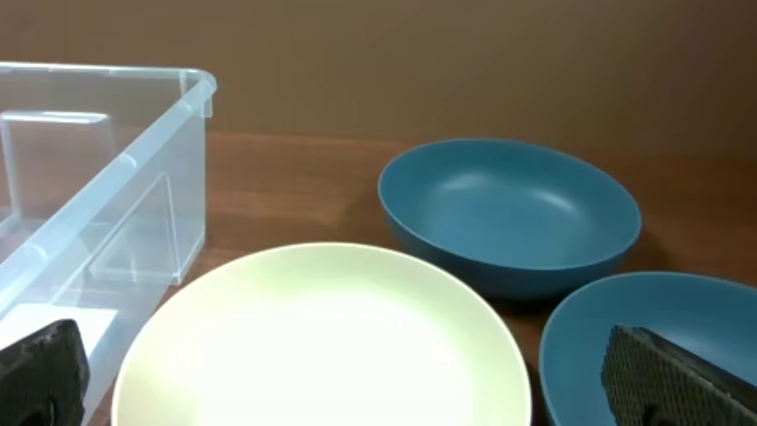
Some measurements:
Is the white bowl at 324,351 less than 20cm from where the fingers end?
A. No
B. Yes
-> A
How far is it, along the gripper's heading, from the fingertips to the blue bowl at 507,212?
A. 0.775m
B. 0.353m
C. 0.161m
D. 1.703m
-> B
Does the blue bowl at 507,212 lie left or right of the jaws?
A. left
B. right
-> B
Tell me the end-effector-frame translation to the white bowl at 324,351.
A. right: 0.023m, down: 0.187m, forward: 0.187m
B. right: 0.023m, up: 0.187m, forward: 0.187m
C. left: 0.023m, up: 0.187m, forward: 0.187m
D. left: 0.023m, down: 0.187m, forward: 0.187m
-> D
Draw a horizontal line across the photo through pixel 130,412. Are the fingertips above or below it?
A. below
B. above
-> B
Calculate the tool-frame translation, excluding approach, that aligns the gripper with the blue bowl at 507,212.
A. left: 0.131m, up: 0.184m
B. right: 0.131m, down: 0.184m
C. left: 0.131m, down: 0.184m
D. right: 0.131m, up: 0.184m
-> B
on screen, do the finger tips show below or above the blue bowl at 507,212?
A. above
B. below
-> B
